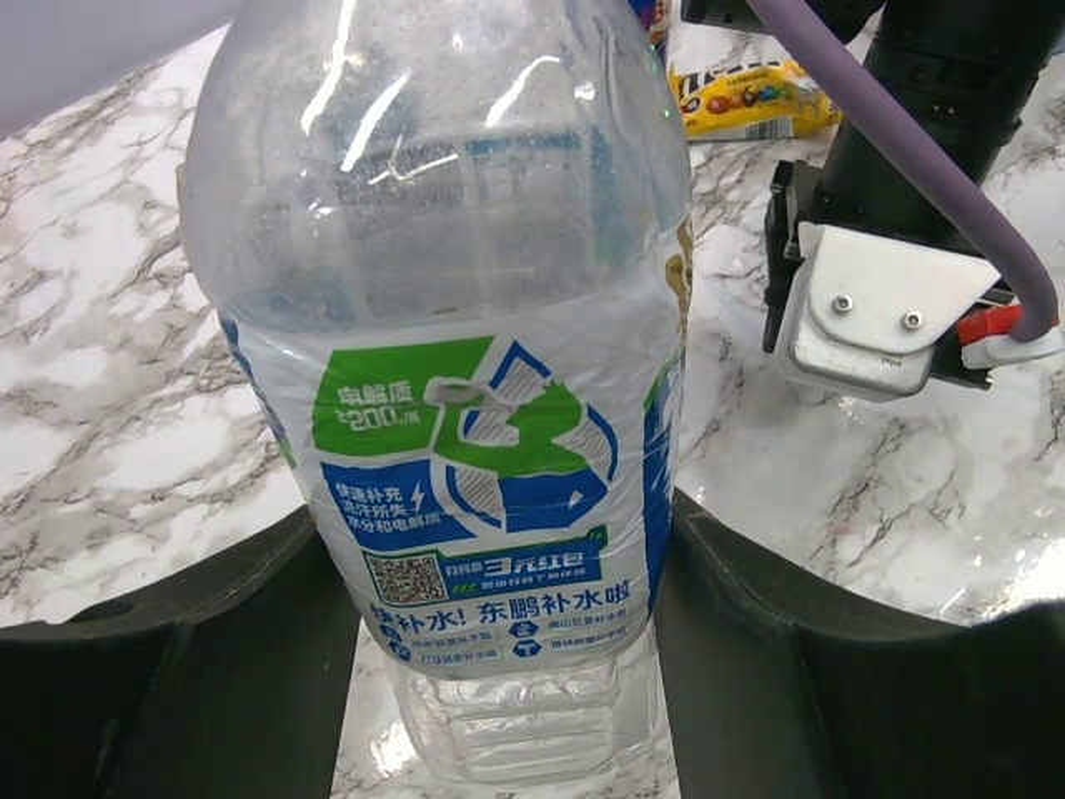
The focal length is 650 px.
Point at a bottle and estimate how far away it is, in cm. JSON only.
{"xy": [438, 233], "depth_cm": 6.8}
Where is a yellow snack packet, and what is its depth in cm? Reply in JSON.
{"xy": [752, 100], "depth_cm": 41.8}
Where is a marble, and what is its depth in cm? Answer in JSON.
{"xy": [142, 465], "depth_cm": 38.3}
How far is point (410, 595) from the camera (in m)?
0.097
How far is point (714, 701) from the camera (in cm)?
9.0
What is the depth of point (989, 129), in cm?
22.1
